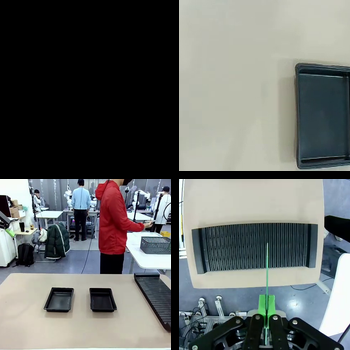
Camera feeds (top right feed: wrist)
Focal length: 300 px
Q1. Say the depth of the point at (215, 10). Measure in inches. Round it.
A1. 21 in.

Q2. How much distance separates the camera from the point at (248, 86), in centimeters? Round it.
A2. 53 cm.

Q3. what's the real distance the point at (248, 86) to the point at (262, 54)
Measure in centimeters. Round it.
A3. 6 cm.

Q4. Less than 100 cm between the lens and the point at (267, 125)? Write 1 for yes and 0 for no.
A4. 1

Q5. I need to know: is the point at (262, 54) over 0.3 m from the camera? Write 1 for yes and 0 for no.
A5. 1

